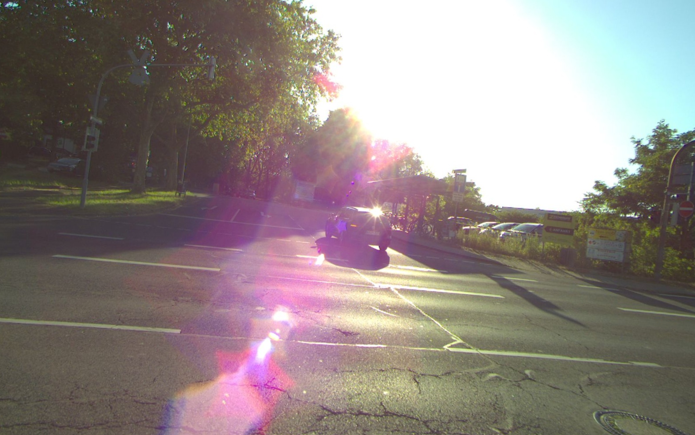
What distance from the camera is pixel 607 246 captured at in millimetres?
18929

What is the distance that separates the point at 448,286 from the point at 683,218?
16.3 metres

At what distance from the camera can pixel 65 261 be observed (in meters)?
7.33

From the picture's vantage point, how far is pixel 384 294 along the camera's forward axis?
815 cm

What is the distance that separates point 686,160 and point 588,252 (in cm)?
600

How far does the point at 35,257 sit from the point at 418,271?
8876 mm

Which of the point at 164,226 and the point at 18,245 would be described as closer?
the point at 18,245

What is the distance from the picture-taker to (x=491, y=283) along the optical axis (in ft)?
38.4

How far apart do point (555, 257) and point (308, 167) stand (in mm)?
52684

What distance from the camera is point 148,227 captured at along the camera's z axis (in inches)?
579

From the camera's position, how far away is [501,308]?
839 centimetres

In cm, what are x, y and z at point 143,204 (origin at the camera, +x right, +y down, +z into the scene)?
(-1010, -64, 2130)

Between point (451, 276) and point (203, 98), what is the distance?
20.7 metres

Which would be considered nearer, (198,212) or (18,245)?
(18,245)

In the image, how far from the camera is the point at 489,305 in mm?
8380

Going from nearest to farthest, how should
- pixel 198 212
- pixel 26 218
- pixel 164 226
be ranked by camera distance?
1. pixel 26 218
2. pixel 164 226
3. pixel 198 212

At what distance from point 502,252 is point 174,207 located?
17835 millimetres

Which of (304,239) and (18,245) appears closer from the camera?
(18,245)

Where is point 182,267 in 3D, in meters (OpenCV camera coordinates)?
(-3.11, 0.90, 8.12)

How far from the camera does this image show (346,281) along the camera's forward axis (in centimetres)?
905

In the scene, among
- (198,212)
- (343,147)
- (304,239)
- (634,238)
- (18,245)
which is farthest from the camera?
(343,147)

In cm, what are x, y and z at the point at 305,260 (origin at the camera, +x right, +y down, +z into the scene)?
(-112, 108, 1152)

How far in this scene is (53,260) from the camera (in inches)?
290
